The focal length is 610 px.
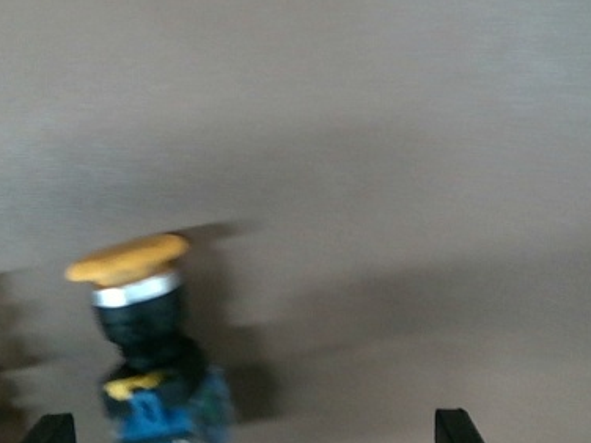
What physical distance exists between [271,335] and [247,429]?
0.038m

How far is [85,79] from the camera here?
0.214 meters

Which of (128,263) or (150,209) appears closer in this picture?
(128,263)

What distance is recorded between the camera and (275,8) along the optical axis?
0.200 metres

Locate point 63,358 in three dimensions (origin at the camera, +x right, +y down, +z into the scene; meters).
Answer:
(-0.089, 0.053, 0.235)

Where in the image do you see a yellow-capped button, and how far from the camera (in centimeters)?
(148, 357), 19.6 centimeters

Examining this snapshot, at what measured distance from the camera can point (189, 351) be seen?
8.07 inches

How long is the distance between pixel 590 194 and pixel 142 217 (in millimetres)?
153

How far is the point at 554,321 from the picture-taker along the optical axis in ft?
0.672

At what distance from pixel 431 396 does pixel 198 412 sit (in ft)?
0.265

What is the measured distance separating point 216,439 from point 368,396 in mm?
55

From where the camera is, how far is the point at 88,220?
0.223 metres

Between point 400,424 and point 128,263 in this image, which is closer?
point 128,263

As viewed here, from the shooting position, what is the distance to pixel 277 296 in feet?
0.715

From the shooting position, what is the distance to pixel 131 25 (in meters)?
0.208

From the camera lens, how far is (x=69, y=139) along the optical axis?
21.9 centimetres

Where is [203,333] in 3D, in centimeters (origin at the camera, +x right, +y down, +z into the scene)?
(-3.4, 4.1, 22.5)

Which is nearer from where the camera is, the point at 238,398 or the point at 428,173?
the point at 428,173
